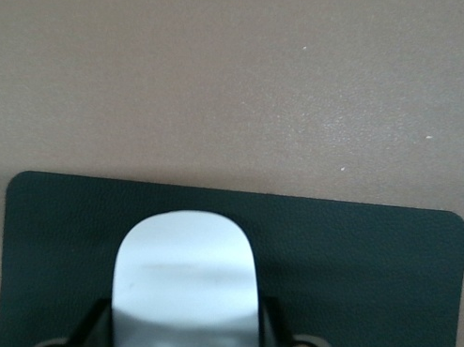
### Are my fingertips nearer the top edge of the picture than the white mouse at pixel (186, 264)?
No.

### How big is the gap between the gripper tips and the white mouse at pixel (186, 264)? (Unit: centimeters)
3.3 cm.

